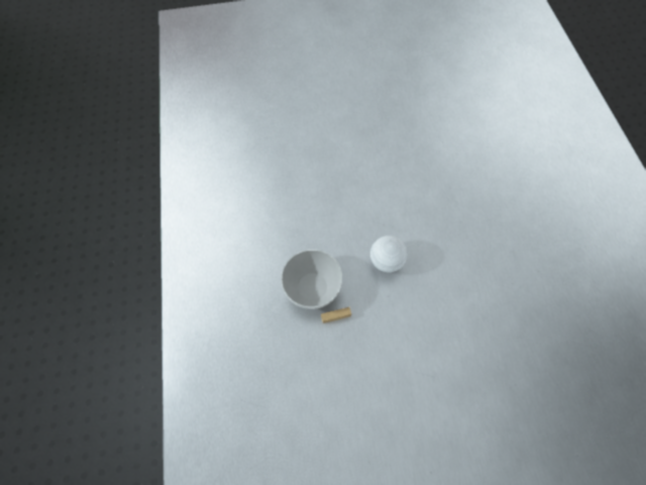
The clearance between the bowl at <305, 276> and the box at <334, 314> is 12 millimeters.
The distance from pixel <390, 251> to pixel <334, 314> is 149 millimeters.
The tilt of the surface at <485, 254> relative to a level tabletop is 0°.
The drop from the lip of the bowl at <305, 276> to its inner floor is 50 millimeters.
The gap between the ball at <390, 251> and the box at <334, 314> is 87 millimeters.
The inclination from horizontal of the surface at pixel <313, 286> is 0°.
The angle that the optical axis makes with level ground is 66°.
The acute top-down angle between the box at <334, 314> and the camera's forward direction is 77°.
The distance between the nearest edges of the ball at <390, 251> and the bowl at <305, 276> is 63 millimeters.
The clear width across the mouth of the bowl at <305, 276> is 104 millimeters.
